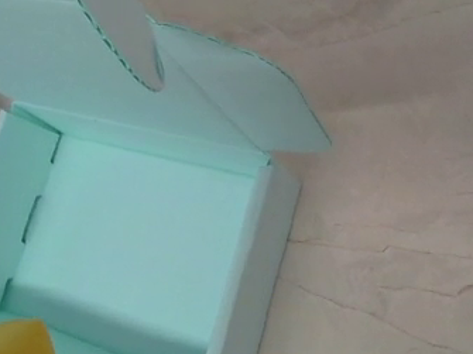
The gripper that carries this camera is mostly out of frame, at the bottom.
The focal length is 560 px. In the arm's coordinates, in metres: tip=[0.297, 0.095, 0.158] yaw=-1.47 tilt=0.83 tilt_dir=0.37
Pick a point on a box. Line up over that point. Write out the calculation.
Box: pixel (136, 236)
Spot straight below the gripper: (406, 333)
Error right in the picture ≈ -0.132 m
Error up in the picture ≈ 0.048 m
Picture right, in the arm's axes = (cos(yaw), sin(yaw)) = (cos(-1.47), sin(-1.47)) = (0.101, -0.995)
Picture up, in the arm's axes = (-sin(yaw), cos(yaw)) = (0.995, 0.101)
Move = error right × picture right + error up × picture up = -0.132 × (0.101, -0.995) + 0.048 × (0.995, 0.101) = (0.034, 0.136) m
New position = tip + move = (0.297, 0.095) + (0.034, 0.136) = (0.331, 0.231) m
Distance to move = √(0.034² + 0.136²) = 0.140 m
Lined up before moving (within 0.02 m)? 0.140 ≥ 0.02, so no
